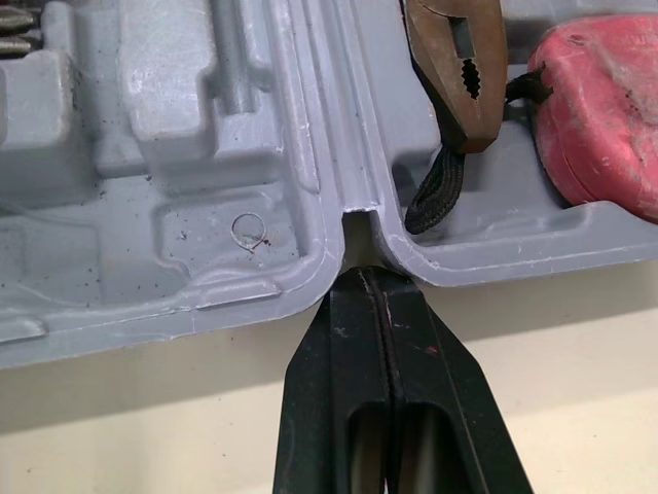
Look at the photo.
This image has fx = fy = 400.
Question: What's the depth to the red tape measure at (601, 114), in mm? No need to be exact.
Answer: 95 millimetres

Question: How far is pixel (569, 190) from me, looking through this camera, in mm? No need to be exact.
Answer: 99 millimetres

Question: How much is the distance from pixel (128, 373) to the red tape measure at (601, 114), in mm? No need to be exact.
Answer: 124 millimetres

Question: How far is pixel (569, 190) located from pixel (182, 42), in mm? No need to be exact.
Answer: 99 millimetres

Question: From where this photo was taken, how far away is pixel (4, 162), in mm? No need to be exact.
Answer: 81 millimetres

